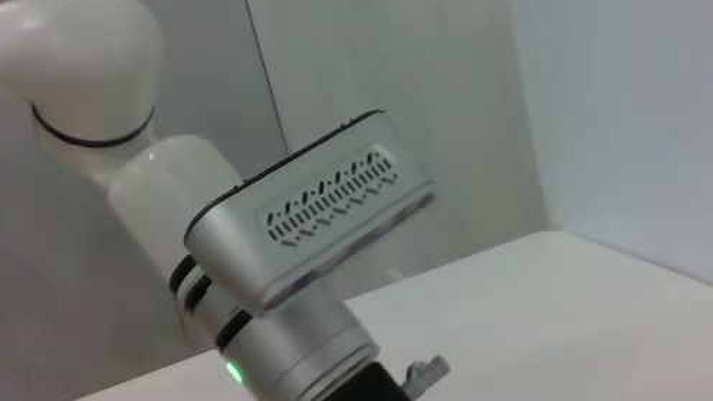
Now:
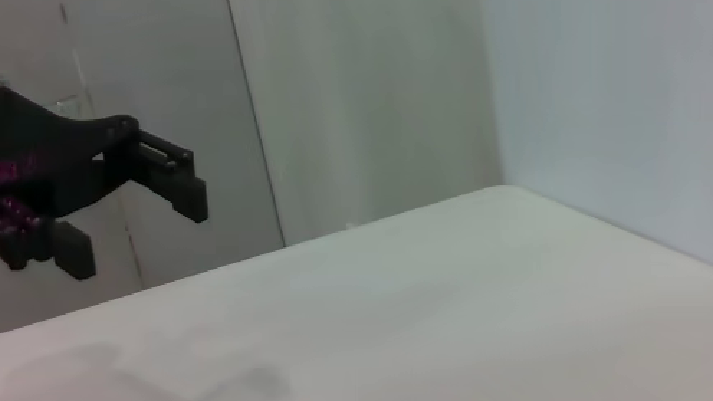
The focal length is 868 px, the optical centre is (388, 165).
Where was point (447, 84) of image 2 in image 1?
[485, 126]
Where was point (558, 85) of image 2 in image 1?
[601, 127]
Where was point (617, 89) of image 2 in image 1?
[664, 130]
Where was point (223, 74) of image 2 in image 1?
[259, 125]
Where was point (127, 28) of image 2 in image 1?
[163, 85]
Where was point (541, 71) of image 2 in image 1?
[582, 113]
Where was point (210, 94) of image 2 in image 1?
[247, 145]
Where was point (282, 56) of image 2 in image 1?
[317, 105]
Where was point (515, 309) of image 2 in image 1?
[572, 366]
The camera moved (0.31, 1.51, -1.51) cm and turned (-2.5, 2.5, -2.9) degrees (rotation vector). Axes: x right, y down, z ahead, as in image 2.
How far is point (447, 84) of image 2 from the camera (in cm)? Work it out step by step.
Match in image 1: (485, 126)
Lens distortion: small
Without the rotation = (485, 126) rotated by (2.5, -2.5, 2.9) degrees = (450, 92)
Shift in y = 92 - 84 = 8 px, too small to triangulate
Depth ~ 125.6 cm
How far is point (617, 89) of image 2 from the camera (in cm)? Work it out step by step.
Match in image 1: (664, 130)
Lens distortion: small
Without the rotation = (664, 130) rotated by (2.5, -2.5, 2.9) degrees = (626, 106)
Shift in y = 106 - 89 = 17 px
Pixels from centre = 106 - 165 = -59 px
Depth = (focal length * move down - pixels from centre * move ahead) / shift = (868 * 1.51 - (-59) * (-1.51)) / 17 = (1310.68 - 89.09) / 17 = 1221.59 / 17 = 71.9 cm
